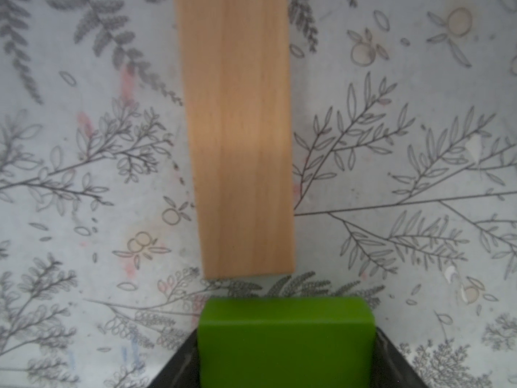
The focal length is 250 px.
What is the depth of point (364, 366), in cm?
8.6
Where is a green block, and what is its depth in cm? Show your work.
Position in the image: (274, 345)
Endpoints: (198, 348), (372, 347)
Apparent span = √((372 - 198)² + (348 - 347)²) = 174 px
Physical span ≈ 5.9 cm
Distance from the camera = focal length × physical span / apparent span = 250 × 5.9 / 174 = 8.5 cm
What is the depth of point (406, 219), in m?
0.10
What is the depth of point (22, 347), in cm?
9.3
